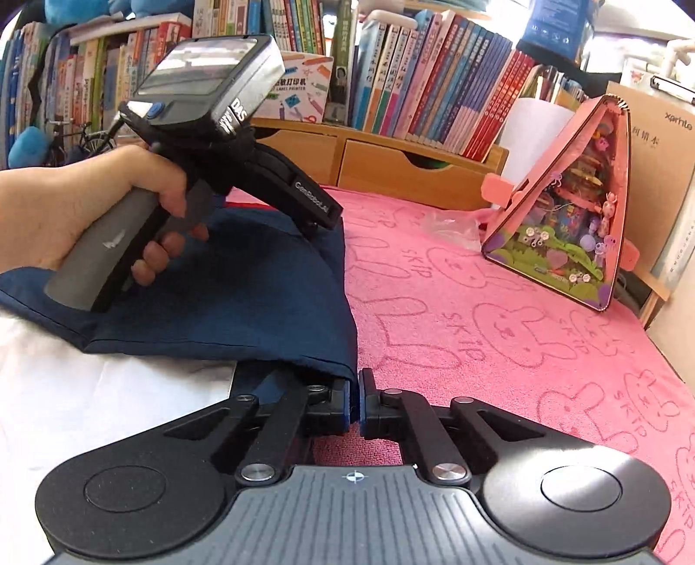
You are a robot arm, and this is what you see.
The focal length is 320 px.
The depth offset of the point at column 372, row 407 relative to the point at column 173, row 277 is -8 centimeters.
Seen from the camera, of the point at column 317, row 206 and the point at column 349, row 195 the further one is the point at column 349, row 195.
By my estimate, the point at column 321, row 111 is 37 centimeters from the camera.
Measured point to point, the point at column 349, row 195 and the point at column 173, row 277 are 29 centimeters apart.
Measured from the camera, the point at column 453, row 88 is 40 centimeters away.
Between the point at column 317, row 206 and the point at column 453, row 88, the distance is 36 centimeters.
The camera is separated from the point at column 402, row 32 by 32 centimeters.
